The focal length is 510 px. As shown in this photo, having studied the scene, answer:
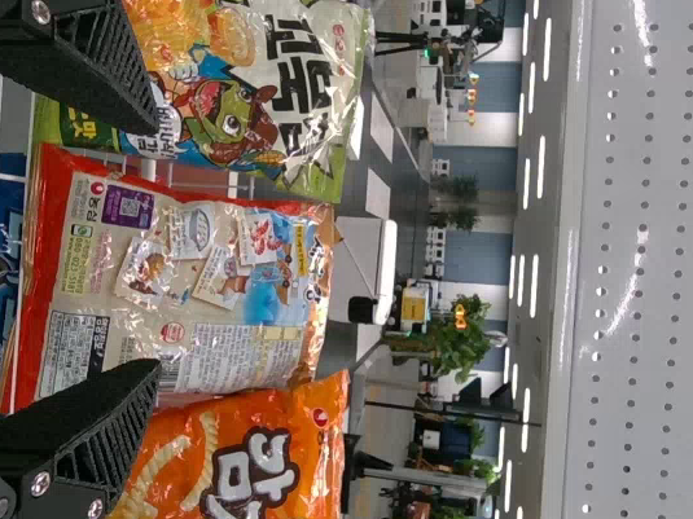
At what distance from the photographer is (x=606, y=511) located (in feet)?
1.235

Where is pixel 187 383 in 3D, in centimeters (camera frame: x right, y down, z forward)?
(-11.5, 9.0, 37.3)

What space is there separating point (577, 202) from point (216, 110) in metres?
0.269

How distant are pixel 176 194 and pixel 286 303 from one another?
0.120 metres

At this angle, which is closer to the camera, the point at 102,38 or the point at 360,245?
the point at 102,38

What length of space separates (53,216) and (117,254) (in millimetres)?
42

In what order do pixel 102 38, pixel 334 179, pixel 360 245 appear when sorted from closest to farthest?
pixel 102 38
pixel 334 179
pixel 360 245

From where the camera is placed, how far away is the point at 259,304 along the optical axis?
0.392m

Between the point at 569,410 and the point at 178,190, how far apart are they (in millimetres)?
328

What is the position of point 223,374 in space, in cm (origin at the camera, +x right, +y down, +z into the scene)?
(-9.2, 8.7, 38.7)

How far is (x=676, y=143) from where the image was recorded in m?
0.372

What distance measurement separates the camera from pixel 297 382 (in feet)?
1.440

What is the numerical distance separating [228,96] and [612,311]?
316mm

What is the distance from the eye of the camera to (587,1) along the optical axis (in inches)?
15.02

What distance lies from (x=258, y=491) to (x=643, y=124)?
0.398m

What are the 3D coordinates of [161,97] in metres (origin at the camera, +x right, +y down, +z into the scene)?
(-0.114, -0.100, 0.312)

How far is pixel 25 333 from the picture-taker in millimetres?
314

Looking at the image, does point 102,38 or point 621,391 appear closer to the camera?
point 102,38

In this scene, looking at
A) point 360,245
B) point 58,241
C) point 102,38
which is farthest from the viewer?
point 360,245

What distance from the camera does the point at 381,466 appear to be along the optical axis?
4.573 metres

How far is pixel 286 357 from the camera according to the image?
0.419 m

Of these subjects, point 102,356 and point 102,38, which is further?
point 102,356

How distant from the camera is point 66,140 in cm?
29.7
